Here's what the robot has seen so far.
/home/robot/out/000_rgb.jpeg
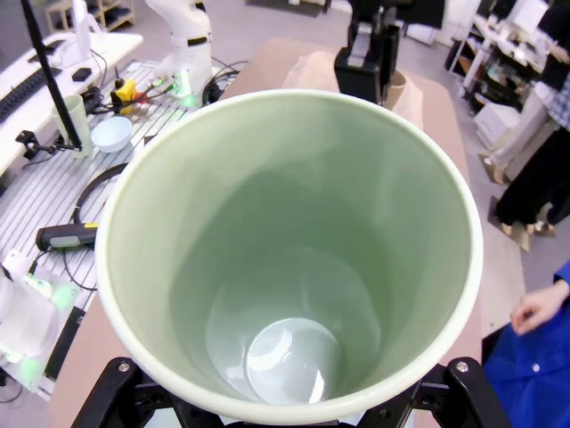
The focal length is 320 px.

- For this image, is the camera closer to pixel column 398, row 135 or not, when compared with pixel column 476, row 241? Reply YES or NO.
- NO.
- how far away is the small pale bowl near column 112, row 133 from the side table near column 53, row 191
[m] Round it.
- Approximately 0.21 m.
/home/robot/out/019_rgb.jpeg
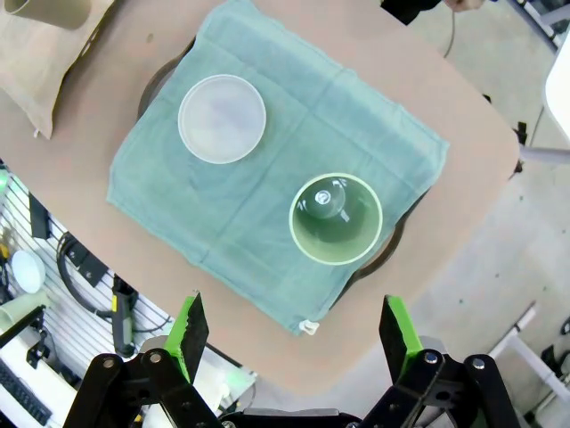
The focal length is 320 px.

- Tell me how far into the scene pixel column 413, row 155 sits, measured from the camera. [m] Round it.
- Approximately 0.42 m.
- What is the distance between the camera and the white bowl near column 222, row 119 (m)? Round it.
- Approximately 0.43 m.
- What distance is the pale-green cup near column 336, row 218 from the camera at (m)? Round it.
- Approximately 0.42 m.
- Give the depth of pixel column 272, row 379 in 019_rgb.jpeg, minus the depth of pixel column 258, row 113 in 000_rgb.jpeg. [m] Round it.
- 0.41 m.
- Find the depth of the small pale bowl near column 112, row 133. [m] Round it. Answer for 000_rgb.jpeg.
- Approximately 0.72 m.
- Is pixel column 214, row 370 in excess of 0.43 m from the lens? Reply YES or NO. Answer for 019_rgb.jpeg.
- YES.
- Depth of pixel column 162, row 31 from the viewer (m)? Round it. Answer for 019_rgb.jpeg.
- Approximately 0.41 m.
